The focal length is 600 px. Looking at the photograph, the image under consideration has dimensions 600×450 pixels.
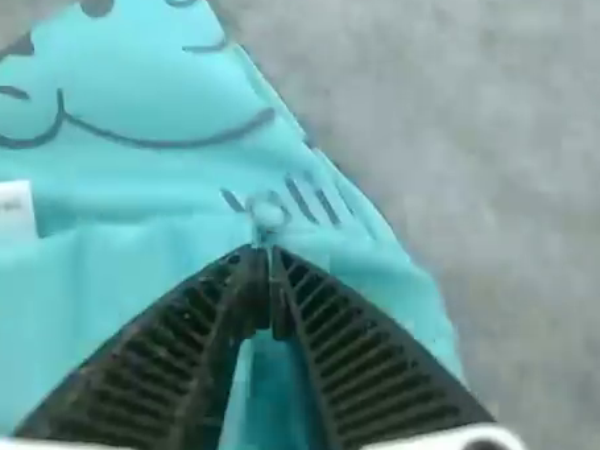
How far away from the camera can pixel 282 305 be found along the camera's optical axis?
12.0cm

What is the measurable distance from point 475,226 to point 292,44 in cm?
8.0

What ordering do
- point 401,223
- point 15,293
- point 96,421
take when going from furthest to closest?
point 401,223, point 15,293, point 96,421

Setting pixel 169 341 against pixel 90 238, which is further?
pixel 90 238

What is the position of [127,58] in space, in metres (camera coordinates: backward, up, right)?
(-0.162, 0.046, -0.048)

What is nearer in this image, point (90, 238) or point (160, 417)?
point (160, 417)

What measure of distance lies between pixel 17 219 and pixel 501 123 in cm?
14.3

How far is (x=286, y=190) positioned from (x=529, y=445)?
0.114m

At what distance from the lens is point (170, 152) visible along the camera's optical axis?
0.166m

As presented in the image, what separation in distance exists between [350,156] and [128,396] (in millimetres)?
111

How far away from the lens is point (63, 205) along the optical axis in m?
0.161

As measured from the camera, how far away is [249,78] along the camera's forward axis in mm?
167

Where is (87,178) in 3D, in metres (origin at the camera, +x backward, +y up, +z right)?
(-0.163, 0.013, -0.058)

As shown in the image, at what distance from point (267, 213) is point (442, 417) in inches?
3.49

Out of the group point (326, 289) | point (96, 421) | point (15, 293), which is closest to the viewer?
point (96, 421)

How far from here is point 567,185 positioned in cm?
18.9

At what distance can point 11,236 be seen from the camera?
160mm

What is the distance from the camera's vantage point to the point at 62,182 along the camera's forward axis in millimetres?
162

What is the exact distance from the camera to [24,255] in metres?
0.158

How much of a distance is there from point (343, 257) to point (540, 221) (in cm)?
6.9

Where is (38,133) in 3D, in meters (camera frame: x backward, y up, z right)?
(-0.162, 0.025, -0.071)

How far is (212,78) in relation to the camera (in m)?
0.163

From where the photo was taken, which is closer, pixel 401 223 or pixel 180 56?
pixel 180 56
